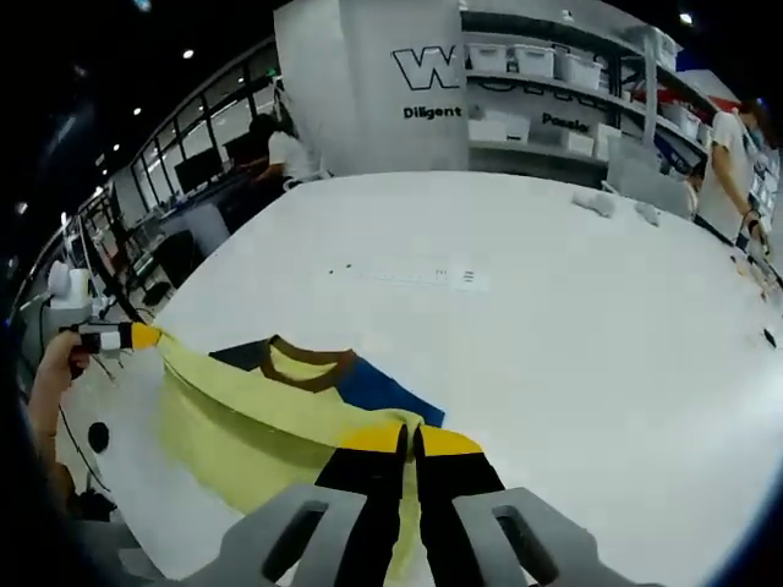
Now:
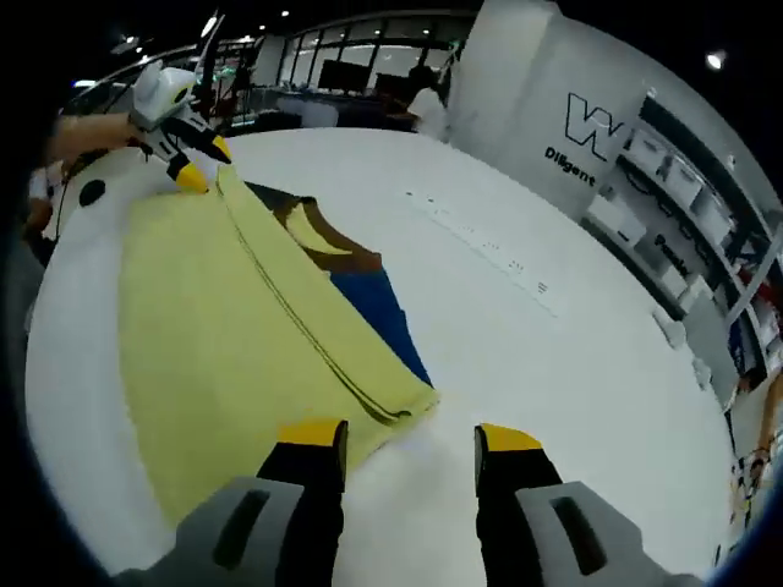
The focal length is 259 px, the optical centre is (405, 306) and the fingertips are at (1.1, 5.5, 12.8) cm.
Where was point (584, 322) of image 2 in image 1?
[516, 275]
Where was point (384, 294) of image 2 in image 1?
[372, 375]
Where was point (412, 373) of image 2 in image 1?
[423, 418]
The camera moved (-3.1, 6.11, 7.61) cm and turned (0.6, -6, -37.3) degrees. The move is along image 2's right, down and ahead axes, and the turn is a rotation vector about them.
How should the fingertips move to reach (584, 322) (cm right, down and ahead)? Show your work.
In image 1: (516, 275)
Lens distortion: too large to triangulate
Depth by eye ~ 27.6 cm
Right of the camera ~ 23.0 cm
Down from the camera ~ 2.1 cm
From the fingertips = (right, down, depth) - fingertips = (23.0, 2.1, 27.6) - (1.1, 5.5, 12.8) = (21.9, -3.4, 14.8) cm
Would the fingertips close on that exact spot? no
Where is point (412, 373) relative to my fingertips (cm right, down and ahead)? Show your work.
In image 1: (423, 418)
Lens distortion: too large to triangulate
Depth by eye ~ 15.5 cm
Right of the camera = (x - centre x) * depth / focal length = (412 - 405) * 15.5 / 259 = 0.4 cm
Down from the camera = (y - centre y) * depth / focal length = (373 - 306) * 15.5 / 259 = 4.0 cm
From the fingertips = (right, down, depth) - fingertips = (0.4, 4.0, 15.5) - (1.1, 5.5, 12.8) = (-0.7, -1.5, 2.7) cm
Would the fingertips close on that exact spot? no
